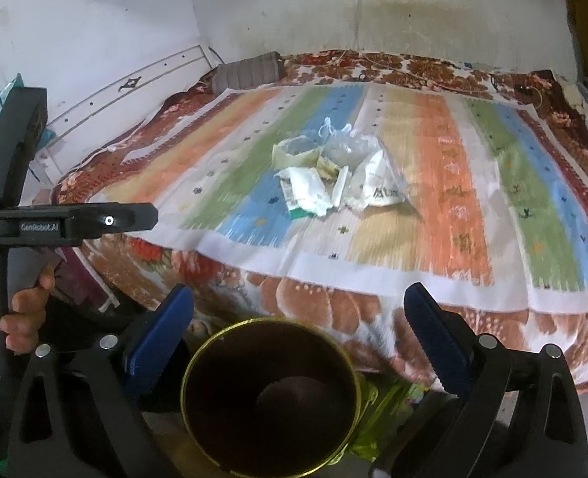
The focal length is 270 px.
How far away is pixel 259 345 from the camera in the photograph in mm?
431

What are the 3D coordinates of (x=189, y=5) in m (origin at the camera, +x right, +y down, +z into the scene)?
(-0.656, -1.403, 1.091)

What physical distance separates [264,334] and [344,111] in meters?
0.663

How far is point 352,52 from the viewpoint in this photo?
1.072 meters

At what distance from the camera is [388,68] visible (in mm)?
956

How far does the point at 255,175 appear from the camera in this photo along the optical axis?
0.560m

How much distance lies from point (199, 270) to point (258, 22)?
4.640 feet

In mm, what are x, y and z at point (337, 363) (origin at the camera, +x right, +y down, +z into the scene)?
(61, 182, 360)

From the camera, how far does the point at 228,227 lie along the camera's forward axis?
451 mm

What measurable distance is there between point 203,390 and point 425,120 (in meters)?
0.809

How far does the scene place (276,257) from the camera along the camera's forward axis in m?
0.395

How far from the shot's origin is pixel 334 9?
3.091 ft

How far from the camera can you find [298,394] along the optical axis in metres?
0.517

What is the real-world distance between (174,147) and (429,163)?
0.724 meters

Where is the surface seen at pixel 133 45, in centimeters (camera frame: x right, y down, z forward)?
(-83.2, -95.9, 92.8)

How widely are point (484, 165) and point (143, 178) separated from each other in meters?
0.846

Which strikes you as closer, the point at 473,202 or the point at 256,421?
the point at 473,202

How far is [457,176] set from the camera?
462 millimetres

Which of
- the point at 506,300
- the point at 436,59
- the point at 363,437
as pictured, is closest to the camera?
the point at 506,300

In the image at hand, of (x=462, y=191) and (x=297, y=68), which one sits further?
(x=297, y=68)

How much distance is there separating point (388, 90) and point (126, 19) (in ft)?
4.359

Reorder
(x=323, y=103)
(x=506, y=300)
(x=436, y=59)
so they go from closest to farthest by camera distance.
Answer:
(x=506, y=300)
(x=323, y=103)
(x=436, y=59)

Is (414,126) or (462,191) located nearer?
(462,191)
